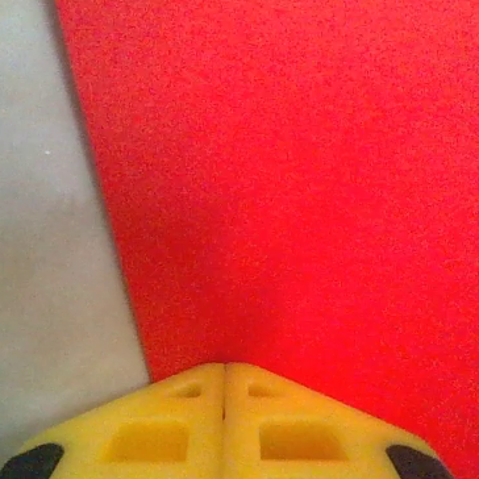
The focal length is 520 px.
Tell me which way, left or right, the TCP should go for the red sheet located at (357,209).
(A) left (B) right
B
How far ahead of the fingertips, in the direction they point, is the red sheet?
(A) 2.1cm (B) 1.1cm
A
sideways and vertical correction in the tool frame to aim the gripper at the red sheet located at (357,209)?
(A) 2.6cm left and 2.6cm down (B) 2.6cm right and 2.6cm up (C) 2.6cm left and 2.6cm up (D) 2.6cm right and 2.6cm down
B
